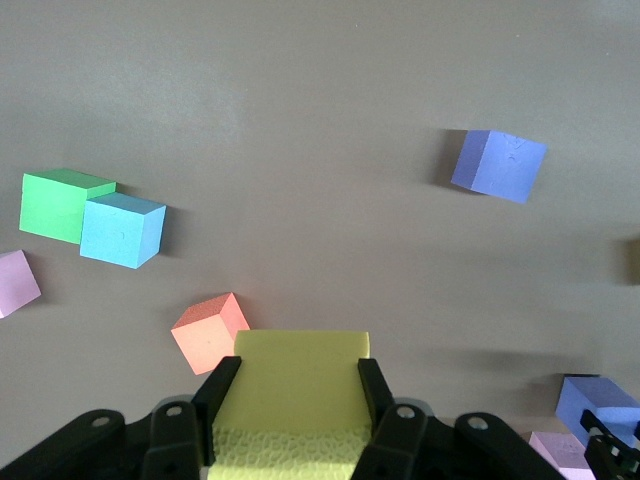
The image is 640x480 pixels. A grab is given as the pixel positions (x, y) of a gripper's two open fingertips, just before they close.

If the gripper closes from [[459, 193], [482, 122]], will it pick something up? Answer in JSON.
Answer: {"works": true}

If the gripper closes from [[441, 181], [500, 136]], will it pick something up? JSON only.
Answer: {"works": false, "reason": "finger_hits_object"}

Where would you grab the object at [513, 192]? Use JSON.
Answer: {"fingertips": [[477, 204], [509, 123]]}

